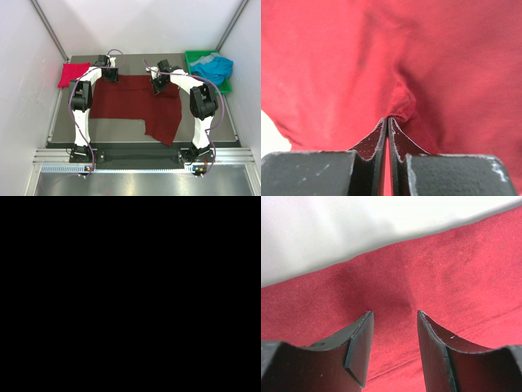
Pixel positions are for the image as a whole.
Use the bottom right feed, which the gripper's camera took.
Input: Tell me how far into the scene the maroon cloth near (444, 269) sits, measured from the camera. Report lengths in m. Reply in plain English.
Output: The maroon cloth near (444, 269) lies at roughly 0.158 meters from the camera.
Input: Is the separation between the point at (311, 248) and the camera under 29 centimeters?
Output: yep
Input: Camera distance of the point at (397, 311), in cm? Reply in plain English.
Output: In camera coordinates, the point at (397, 311) has a depth of 15.9 centimeters.
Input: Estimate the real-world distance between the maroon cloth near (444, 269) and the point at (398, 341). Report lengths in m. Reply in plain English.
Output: Measured in 3D, the distance from the maroon cloth near (444, 269) to the point at (398, 341) is 0.088 meters.
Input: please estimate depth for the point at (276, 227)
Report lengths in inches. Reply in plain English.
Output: Along the camera's viewing axis, the point at (276, 227) is 4.5 inches out.
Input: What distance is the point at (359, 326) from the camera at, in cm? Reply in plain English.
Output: The camera sees the point at (359, 326) at a depth of 10.3 centimeters.
